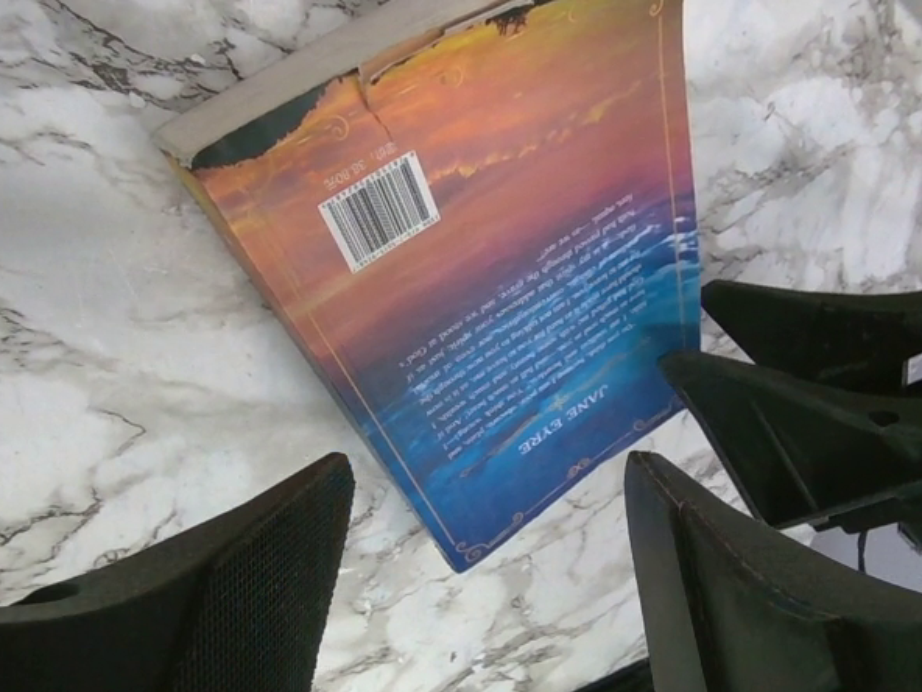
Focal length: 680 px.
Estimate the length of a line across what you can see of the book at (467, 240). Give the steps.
True span ≈ 14.7 cm
Endpoints: (305, 354), (684, 89)
Span in pixels = √((684 − 305)² + (354 − 89)²) = 462 px
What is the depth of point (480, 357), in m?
0.236
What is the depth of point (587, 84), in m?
0.199
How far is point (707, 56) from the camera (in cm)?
27.2
